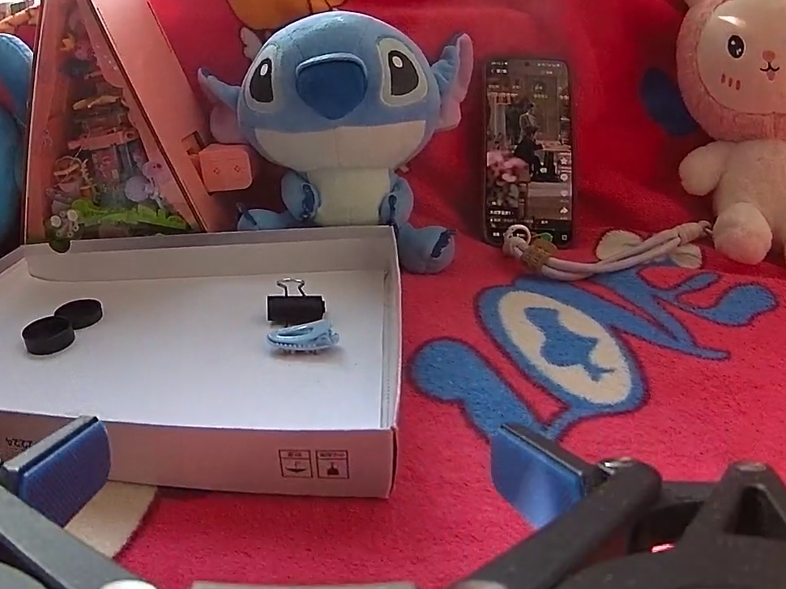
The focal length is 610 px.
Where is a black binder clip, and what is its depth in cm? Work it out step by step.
Pixel: (292, 308)
Edge pixels: (267, 301), (323, 301)
Size in pixels = 323 - 267 = 56 px
Physical size ~ 3.4 cm
Depth = focal length * physical size / size in pixels = 610 * 3.4 / 56 = 37.0 cm
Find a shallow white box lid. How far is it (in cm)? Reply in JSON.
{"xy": [193, 396], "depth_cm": 30.7}
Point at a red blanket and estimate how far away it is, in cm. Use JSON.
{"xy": [693, 363], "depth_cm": 27.8}
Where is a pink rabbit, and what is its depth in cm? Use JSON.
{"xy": [765, 56], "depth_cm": 34.5}
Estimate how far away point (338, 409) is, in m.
0.286
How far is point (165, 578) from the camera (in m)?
0.198
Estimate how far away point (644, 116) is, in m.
0.476
